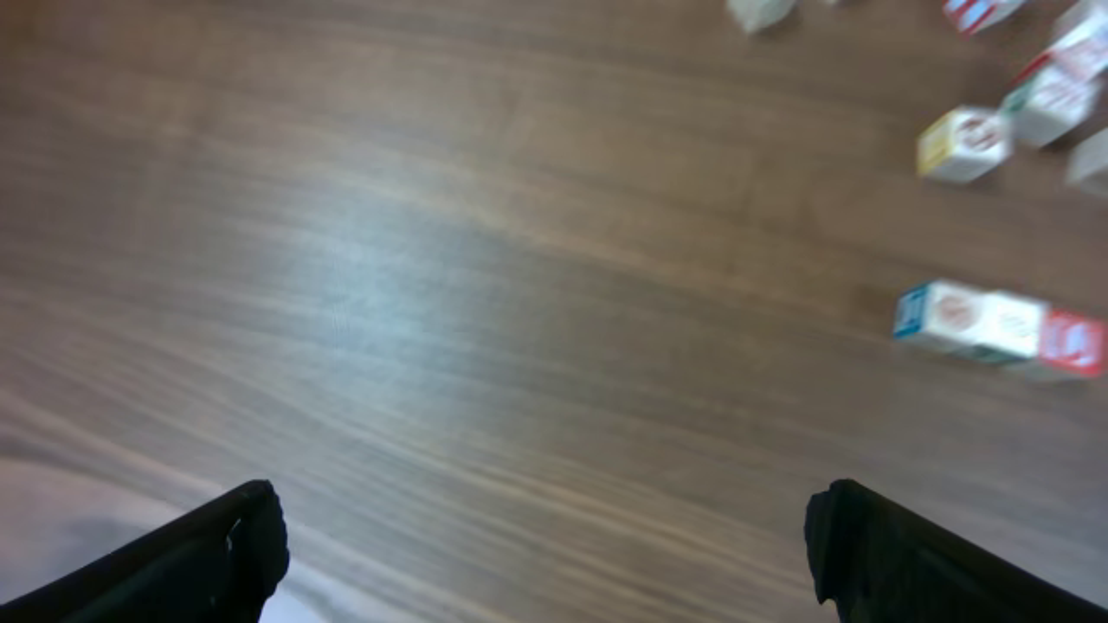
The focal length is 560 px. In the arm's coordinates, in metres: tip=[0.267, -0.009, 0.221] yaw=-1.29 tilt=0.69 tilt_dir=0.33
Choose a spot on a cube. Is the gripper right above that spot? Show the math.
Cube: pixel (966, 139)
Spot straight below the gripper: (568, 466)
Offset right in the picture ≈ 0.231 m
Offset up in the picture ≈ 0.186 m
Picture right, in the arm's axes = (cos(yaw), sin(yaw)) = (cos(-1.29), sin(-1.29)) = (0.277, -0.961)
Picture up, in the arm's axes = (-sin(yaw), cos(yaw)) = (0.961, 0.277)
Move = offset right × picture right + offset up × picture up = 0.231 × (0.277, -0.961) + 0.186 × (0.961, 0.277) = (0.243, -0.170) m
Goal = tip + move = (0.267, -0.009) + (0.243, -0.170) = (0.510, -0.179) m
Length of the move = √(0.243² + (-0.170)²) = 0.297 m
Lined up (within 0.02 m)? 0.297 ≥ 0.02, so no
